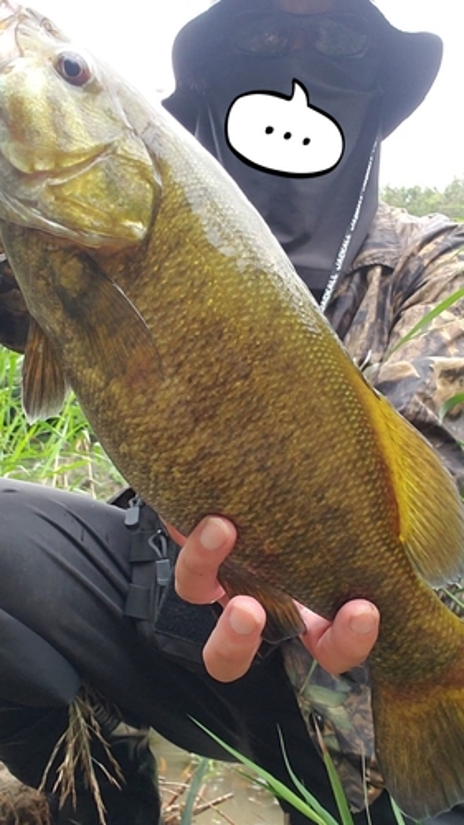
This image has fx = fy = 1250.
What distance separates the sunglasses from the camera? I need it in m. Round it. Leave out the unit. -> 1.2
